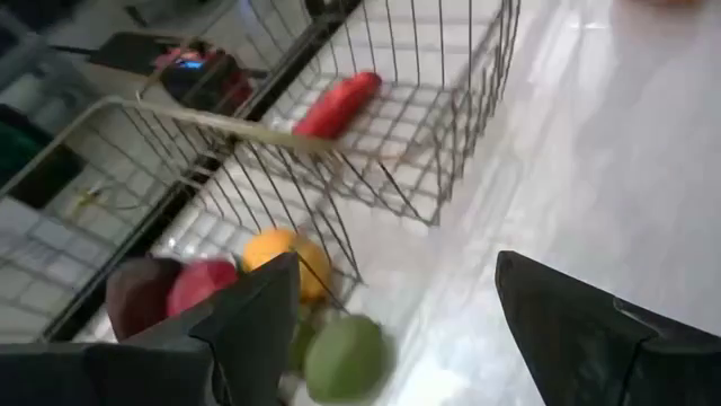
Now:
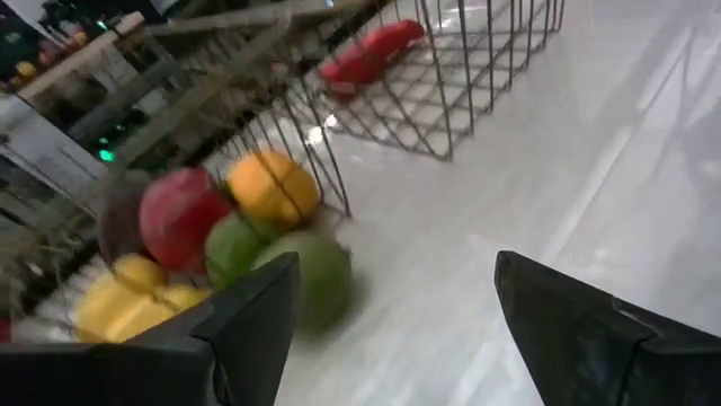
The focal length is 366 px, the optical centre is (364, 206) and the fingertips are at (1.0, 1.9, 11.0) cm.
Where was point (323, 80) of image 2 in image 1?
[296, 135]
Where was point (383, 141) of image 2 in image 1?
[370, 202]
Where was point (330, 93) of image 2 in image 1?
[305, 149]
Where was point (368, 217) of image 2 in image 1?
[377, 277]
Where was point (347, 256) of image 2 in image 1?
[378, 327]
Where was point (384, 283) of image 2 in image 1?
[407, 343]
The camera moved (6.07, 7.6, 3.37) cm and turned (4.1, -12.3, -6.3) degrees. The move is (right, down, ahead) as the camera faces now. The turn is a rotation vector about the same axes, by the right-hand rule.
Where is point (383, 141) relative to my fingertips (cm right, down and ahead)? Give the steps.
In image 1: (370, 202)
Lens distortion: small
With the camera's turn undone = (370, 202) rotated by (-4.1, 12.3, 6.3) degrees = (449, 234)
Parallax in y = 234 - 141 = 93 px
Pixels from centre = 234 - 206 = 28 px
Depth = (focal length · move down - pixels from centre · move ahead) / parallax = (366 · 7.6 - 28 · 3.37) / 93 = (2781.6 - 94.36) / 93 = 2687.24 / 93 = 28.9 cm
Right of the camera = (x - centre x) · depth / focal length = (383 - 364) · 28.9 / 366 = 1.5 cm
Down from the camera = (y - centre y) · depth / focal length = (141 - 206) · 28.9 / 366 = -5.1 cm
From the fingertips = (right, down, depth) - fingertips = (1.5, -5.1, 28.9) - (1.0, 1.9, 11.0) = (0.5, -7.0, 17.9) cm
Between the fingers? no
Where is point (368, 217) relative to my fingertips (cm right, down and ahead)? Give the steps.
In image 1: (377, 277)
Lens distortion: small
With the camera's turn undone = (377, 277) rotated by (-4.1, 12.3, 6.3) degrees = (448, 313)
Parallax in y = 313 - 217 = 96 px
Pixels from centre = 313 - 206 = 107 px
Depth = (focal length · move down - pixels from centre · move ahead) / parallax = (366 · 7.6 - 107 · 3.37) / 96 = (2781.6 - 360.59) / 96 = 2421.01 / 96 = 25.2 cm
Right of the camera = (x - centre x) · depth / focal length = (368 - 364) · 25.2 / 366 = 0.3 cm
Down from the camera = (y - centre y) · depth / focal length = (217 - 206) · 25.2 / 366 = 0.8 cm
From the fingertips = (right, down, depth) - fingertips = (0.3, 0.8, 25.2) - (1.0, 1.9, 11.0) = (-0.7, -1.1, 14.2) cm
Between the fingers? no
